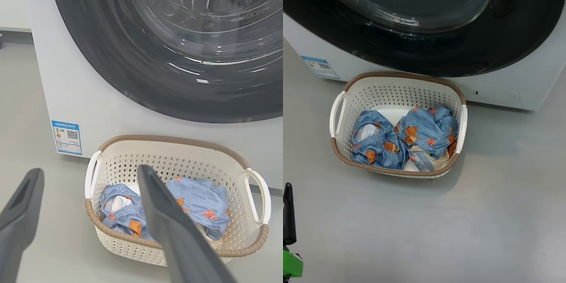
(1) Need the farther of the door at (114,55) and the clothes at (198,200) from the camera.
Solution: The clothes.
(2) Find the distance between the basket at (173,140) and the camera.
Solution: About 20.3 inches.
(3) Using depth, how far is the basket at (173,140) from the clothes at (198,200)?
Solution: About 4.8 inches.
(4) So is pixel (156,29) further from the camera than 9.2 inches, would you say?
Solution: Yes.
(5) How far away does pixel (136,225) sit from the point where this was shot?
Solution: About 15.7 inches.
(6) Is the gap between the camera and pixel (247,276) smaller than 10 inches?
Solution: No.
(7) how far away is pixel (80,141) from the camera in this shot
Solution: About 21.9 inches.
